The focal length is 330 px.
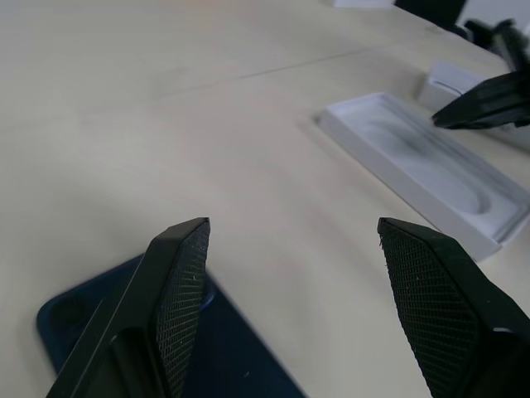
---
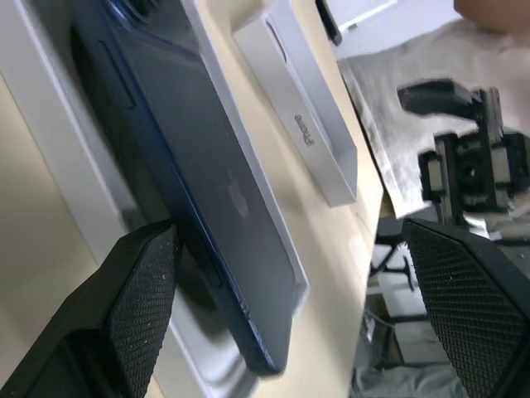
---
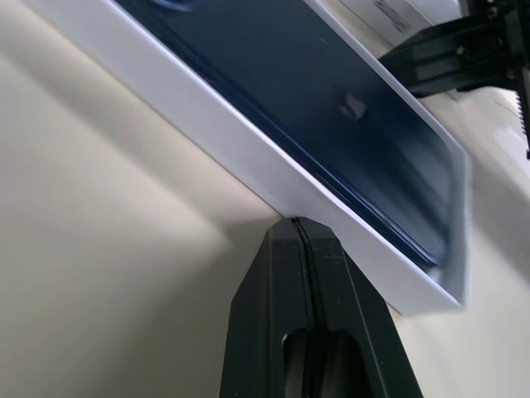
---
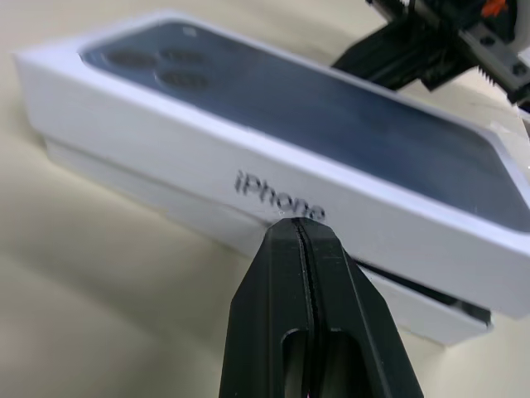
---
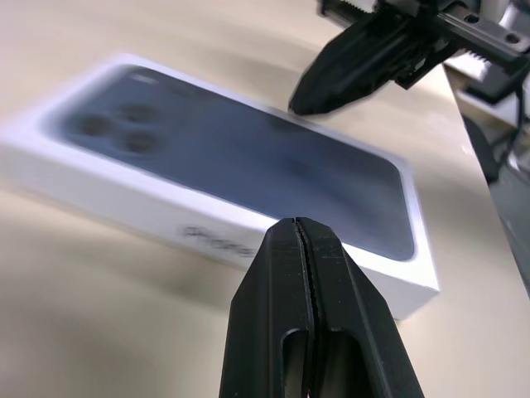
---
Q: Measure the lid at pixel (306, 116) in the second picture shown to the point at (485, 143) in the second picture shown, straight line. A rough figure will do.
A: 12cm
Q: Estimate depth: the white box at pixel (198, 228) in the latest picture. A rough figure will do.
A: 12cm
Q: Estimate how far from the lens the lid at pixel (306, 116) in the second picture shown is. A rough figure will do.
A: 25cm
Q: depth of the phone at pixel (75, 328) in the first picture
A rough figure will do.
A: 13cm
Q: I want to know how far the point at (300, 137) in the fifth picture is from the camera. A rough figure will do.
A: 16cm
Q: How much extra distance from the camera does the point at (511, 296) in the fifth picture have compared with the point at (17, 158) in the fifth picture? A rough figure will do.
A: 6cm
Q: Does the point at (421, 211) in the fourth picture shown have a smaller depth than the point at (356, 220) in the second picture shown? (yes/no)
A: yes
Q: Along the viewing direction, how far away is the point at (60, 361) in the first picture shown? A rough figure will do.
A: 12cm
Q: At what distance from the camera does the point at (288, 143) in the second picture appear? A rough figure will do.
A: 26cm
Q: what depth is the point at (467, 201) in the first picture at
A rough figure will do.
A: 25cm
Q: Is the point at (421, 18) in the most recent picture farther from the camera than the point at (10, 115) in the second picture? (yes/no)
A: yes
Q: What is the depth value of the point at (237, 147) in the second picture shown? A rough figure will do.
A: 16cm
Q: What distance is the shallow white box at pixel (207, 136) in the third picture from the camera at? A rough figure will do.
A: 9cm
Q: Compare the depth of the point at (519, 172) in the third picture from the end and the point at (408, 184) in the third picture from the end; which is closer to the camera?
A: the point at (408, 184) in the third picture from the end
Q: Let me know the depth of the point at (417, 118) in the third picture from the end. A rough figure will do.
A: 16cm
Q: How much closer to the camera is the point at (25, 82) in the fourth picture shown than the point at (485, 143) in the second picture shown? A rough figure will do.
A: 9cm
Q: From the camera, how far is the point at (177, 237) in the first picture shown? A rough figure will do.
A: 8cm
